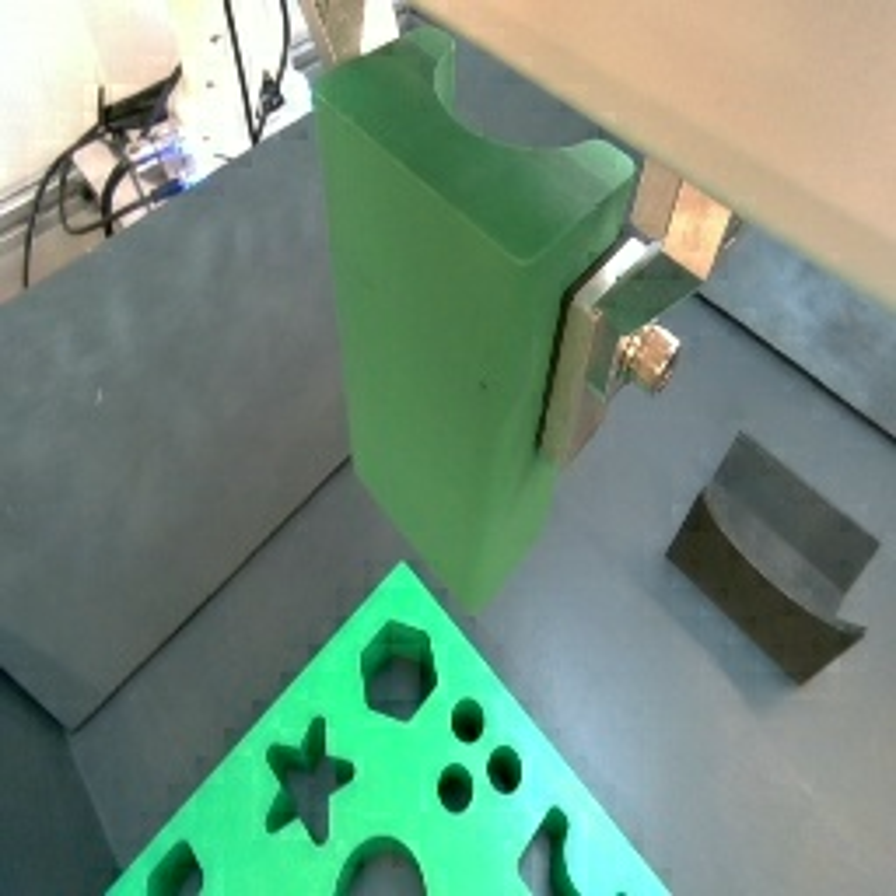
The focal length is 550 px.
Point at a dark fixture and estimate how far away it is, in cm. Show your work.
Location: (782, 551)
Edges: (730, 617), (828, 503)
Apparent size = √((828 - 730)² + (617 - 503)²) = 150 px
True size ≈ 11.4 cm
Depth = focal length · true size / apparent size = 550 · 11.4 / 150 = 41.8 cm
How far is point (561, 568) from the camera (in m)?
0.451
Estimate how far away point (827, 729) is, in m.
0.394
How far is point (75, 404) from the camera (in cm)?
36.8
